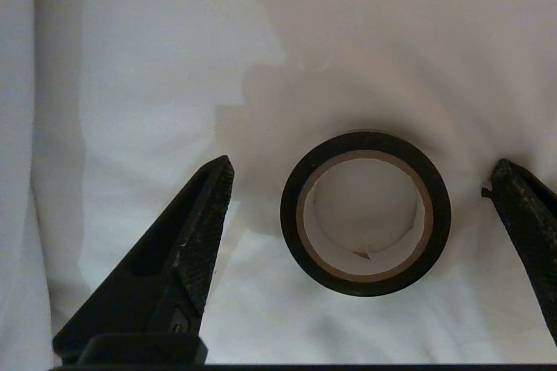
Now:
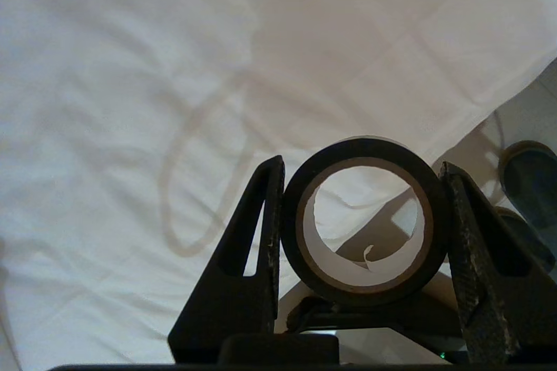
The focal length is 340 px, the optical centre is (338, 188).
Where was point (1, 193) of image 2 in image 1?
[111, 244]
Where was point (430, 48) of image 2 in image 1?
out of view
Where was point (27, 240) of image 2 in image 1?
hidden
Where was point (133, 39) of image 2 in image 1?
[436, 119]
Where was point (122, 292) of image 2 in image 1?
out of view
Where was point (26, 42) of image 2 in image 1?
[234, 62]
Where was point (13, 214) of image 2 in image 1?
hidden
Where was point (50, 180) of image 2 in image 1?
hidden
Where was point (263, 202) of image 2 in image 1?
on the gripper
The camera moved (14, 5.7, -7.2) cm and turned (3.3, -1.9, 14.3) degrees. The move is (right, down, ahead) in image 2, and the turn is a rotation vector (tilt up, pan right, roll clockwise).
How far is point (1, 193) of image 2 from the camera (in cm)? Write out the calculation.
In image 1: (111, 244)
Lens distortion: small
Corrected for the turn = (111, 244) rotated by (-3.3, 1.9, -14.3) degrees = (146, 316)
Parallax in x = 146 - 1 = 145 px
Pixels from centre = 146 - 338 = -192 px
Depth = (focal length * move right - pixels from centre * move ahead) / parallax = (340 * 14 - (-192) * (-7.2)) / 145 = (4760 - 1382.4) / 145 = 3377.6 / 145 = 23.3 cm
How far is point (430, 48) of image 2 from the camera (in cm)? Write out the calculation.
In image 1: out of view, so can't triangulate
Estimated depth ≈ 15.7 cm
